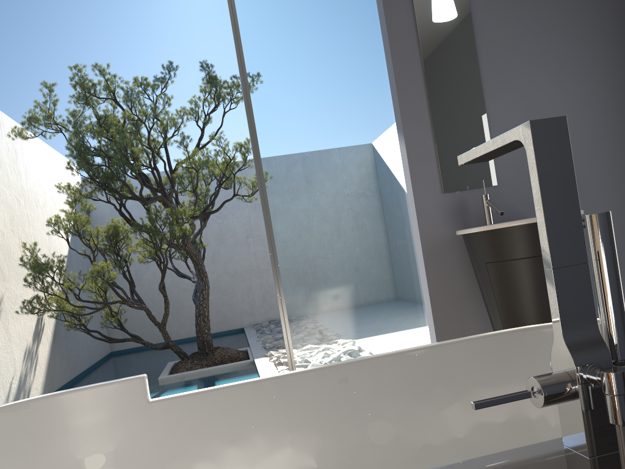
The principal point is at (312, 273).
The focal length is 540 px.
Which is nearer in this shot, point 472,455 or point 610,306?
point 610,306

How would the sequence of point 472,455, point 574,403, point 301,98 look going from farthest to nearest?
point 301,98 → point 472,455 → point 574,403

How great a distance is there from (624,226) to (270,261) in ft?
20.5

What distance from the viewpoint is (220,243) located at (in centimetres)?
895

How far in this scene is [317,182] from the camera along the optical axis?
3266 millimetres

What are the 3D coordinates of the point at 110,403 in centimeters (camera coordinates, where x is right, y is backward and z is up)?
(-55, -147, -35)

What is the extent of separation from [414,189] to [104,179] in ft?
10.6

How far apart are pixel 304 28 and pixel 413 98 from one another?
779 mm

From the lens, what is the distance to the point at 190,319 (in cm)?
888

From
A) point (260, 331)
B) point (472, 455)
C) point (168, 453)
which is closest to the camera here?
point (168, 453)

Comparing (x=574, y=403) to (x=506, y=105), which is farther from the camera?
(x=506, y=105)

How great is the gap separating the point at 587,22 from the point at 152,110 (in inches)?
146

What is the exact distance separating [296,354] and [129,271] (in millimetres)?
3693

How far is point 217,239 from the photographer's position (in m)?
8.95

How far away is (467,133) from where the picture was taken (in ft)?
10.8

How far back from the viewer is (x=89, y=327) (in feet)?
25.0

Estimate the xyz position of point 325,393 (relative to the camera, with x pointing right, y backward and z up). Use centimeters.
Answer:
(4, -156, -35)

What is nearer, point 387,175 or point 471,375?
point 471,375

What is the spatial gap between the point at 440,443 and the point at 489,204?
1.90 meters

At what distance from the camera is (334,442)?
61.2 inches

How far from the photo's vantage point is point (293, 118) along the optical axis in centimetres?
324

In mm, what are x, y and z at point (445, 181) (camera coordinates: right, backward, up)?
(806, -3262, 556)

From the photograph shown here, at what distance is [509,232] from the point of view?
2.66 meters
